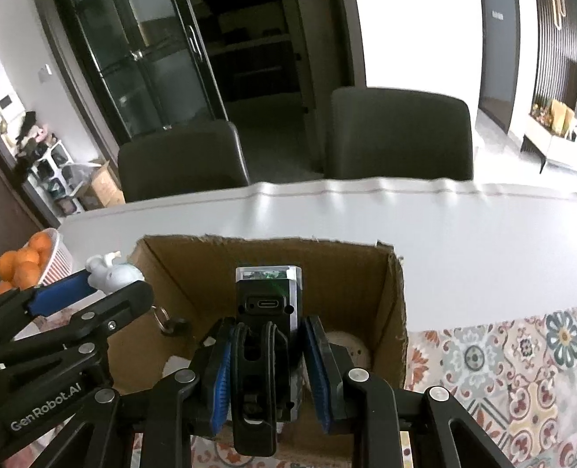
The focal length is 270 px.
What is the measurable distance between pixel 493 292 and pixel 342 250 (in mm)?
272

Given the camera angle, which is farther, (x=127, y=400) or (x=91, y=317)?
(x=91, y=317)

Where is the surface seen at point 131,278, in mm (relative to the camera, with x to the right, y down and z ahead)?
(-89, 24, 134)

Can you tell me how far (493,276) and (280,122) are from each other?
234.9 cm

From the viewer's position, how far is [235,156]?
0.538 m

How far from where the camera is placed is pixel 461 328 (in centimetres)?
27.1

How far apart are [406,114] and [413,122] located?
0.081 feet

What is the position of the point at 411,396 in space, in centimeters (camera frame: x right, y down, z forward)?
(3.9, 5.0, 6.7)

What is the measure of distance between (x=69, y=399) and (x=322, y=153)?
166.4 cm

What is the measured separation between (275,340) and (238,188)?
496mm

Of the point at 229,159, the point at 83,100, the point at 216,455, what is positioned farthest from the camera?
the point at 83,100

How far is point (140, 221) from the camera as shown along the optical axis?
1.714ft

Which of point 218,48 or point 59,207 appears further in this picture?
point 218,48

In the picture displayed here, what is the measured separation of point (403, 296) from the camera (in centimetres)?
16.0

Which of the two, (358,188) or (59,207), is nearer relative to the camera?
(358,188)

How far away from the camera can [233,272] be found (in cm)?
24.6

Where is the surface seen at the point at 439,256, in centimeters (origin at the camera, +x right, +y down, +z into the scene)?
(21.9, 2.8, 35.0)

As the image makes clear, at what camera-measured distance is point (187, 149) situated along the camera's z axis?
0.549 m

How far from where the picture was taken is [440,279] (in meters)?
0.324

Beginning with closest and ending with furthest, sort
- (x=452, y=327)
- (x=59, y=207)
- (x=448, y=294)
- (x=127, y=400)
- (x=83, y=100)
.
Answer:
1. (x=127, y=400)
2. (x=452, y=327)
3. (x=448, y=294)
4. (x=83, y=100)
5. (x=59, y=207)

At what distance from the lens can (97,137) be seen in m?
1.301

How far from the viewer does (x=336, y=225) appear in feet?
1.391

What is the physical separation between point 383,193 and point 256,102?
2.845 meters
